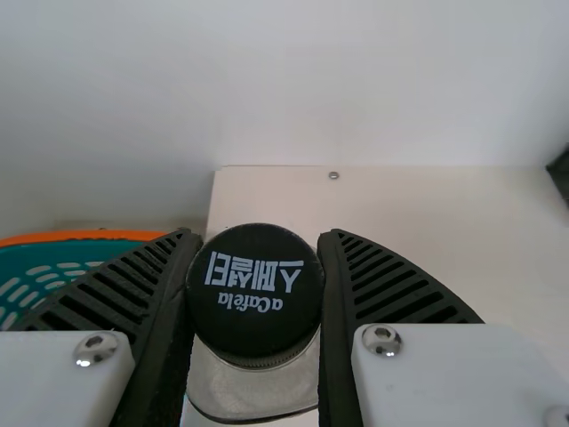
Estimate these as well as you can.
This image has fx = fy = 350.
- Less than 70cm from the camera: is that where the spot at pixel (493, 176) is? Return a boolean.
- True
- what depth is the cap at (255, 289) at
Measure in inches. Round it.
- About 4in
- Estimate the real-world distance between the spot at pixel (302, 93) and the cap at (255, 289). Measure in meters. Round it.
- About 0.34m
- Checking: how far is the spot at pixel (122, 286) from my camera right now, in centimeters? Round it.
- About 9cm
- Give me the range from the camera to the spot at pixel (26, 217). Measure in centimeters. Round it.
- About 55cm
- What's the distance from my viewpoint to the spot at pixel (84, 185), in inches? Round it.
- About 21in
